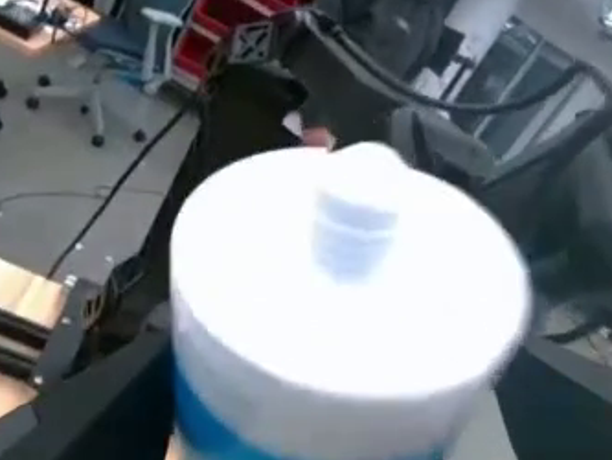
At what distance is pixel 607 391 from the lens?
0.079 metres

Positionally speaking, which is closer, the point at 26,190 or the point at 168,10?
the point at 26,190

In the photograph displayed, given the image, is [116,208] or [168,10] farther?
[168,10]

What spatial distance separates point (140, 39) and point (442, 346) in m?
3.521

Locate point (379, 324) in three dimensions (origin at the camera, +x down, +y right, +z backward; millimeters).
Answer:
(13, 10, -79)

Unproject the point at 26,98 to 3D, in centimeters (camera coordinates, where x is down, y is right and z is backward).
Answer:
(-72.4, -154.5, -325.0)

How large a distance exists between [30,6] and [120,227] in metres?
1.099

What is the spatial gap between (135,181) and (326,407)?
3307mm

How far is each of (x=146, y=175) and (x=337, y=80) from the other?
311.4 centimetres

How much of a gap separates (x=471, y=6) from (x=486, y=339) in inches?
199.83

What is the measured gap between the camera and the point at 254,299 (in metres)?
0.080

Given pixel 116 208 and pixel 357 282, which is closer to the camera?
pixel 357 282

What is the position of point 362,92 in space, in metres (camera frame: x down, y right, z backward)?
(-0.087, 0.036, -0.384)

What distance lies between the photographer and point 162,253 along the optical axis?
0.585 meters

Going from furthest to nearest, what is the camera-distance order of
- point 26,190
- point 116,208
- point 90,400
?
point 116,208 > point 26,190 > point 90,400

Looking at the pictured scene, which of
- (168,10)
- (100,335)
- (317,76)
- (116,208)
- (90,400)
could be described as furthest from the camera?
(168,10)

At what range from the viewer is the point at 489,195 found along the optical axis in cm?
26.5

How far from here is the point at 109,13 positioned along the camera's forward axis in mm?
3297

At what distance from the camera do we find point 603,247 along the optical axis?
0.228 metres

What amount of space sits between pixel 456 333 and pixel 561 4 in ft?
17.299

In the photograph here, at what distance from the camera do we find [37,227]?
241.5 cm

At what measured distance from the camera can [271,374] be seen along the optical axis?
78mm

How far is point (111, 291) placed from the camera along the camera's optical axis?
62.7 cm
